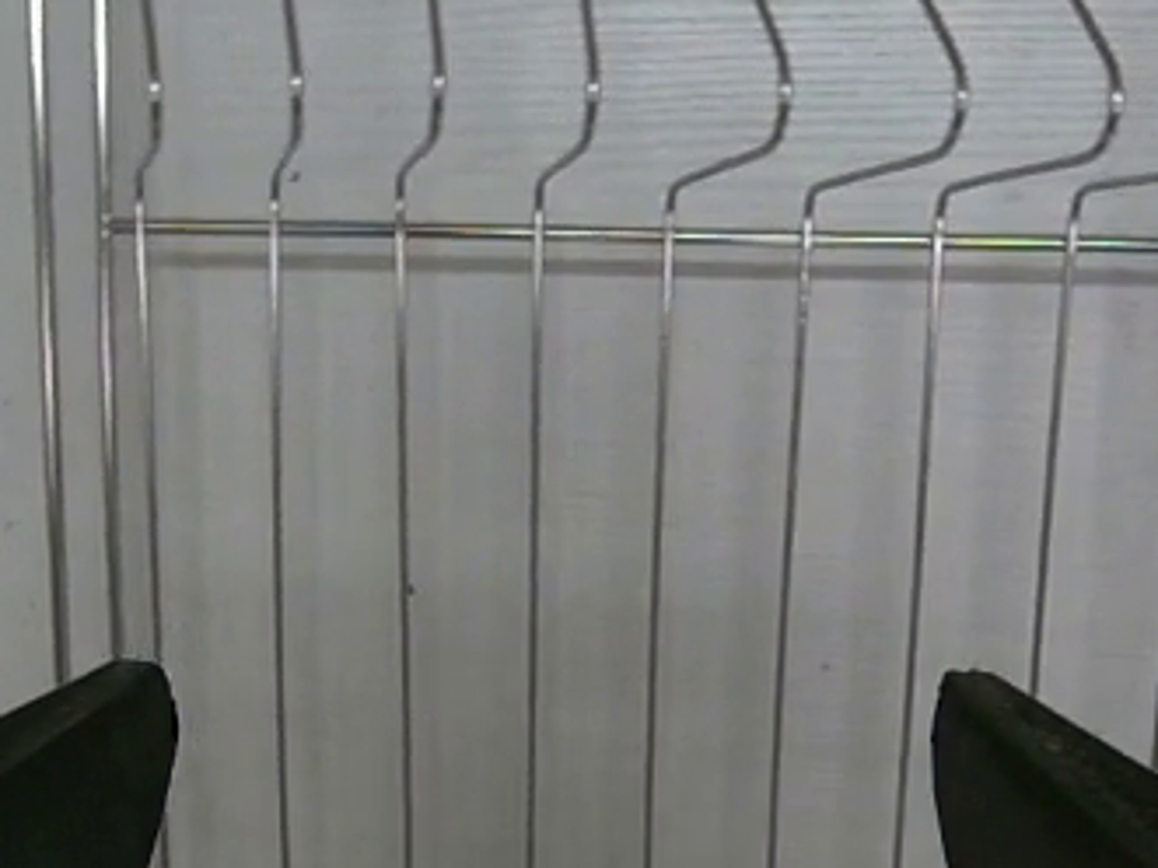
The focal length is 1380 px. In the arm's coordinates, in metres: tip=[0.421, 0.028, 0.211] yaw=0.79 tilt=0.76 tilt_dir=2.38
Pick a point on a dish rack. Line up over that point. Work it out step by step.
Dish rack: pixel (631, 232)
Spot straight below the gripper: (590, 512)
Offset right in the picture ≈ 0.010 m
Offset up in the picture ≈ 0.069 m
Picture right, in the arm's axes = (cos(yaw), sin(yaw)) = (cos(0.79), sin(0.79)) = (0.704, 0.710)
Picture up, in the arm's axes = (-sin(yaw), cos(yaw)) = (-0.710, 0.704)
Move = offset right × picture right + offset up × picture up = 0.010 × (0.704, 0.710) + 0.069 × (-0.710, 0.704) = (-0.042, 0.056) m
Target = tip + move = (0.421, 0.028) + (-0.042, 0.056) = (0.379, 0.084) m
Length of the move = √((-0.042)² + 0.056²) = 0.070 m
Lined up before the move (within 0.02 m)? 0.070 ≥ 0.02, so no
